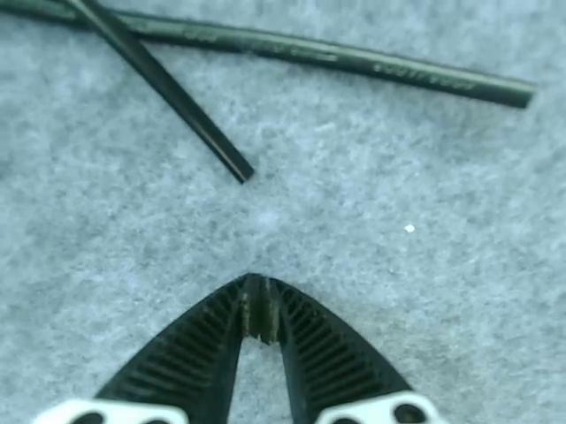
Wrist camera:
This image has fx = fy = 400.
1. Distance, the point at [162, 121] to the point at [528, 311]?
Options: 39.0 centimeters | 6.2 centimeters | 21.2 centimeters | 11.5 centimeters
11.5 centimeters
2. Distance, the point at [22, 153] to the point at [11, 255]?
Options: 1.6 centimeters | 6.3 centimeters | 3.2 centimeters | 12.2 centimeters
3.2 centimeters
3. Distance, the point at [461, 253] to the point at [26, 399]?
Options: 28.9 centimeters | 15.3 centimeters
15.3 centimeters
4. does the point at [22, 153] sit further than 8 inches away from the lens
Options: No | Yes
No
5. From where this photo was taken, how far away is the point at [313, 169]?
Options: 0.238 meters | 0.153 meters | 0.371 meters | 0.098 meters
0.098 meters
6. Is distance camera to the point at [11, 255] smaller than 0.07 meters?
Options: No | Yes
No
